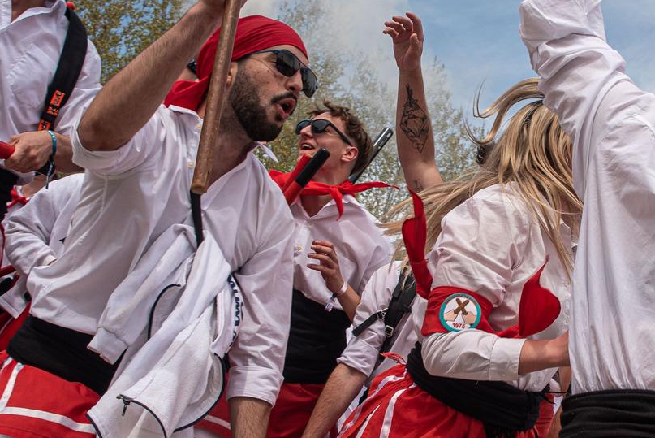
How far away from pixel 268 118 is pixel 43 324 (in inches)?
37.3

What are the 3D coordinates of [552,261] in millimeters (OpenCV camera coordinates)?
(691, 129, 3138)

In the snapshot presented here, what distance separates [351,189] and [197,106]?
2.08 metres

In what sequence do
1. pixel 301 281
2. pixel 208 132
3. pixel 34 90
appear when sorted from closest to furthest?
1. pixel 208 132
2. pixel 34 90
3. pixel 301 281

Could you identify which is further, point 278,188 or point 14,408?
point 278,188

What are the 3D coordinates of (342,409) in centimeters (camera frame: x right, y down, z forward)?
(6, 79, 429)

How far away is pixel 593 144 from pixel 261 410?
175cm

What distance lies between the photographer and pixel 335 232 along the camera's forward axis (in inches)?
222

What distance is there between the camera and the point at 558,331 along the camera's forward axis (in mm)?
3238

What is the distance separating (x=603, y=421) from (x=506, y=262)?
1.20 metres

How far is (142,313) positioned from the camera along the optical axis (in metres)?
3.10

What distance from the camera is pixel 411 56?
4.37 meters

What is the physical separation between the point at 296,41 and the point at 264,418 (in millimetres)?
1301

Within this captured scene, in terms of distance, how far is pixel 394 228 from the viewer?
4.99 meters

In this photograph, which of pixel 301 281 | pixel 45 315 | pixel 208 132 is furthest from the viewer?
pixel 301 281

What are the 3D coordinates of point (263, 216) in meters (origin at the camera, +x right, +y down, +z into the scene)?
(-0.21, -0.01, 3.58)

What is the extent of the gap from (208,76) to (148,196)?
1.85 feet

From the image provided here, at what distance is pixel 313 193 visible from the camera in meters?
5.51

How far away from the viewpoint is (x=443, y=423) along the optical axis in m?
3.15

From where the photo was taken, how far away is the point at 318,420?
167 inches

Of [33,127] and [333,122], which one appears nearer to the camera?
[33,127]

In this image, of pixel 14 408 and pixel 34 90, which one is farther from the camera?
pixel 34 90

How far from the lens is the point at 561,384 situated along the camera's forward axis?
342cm
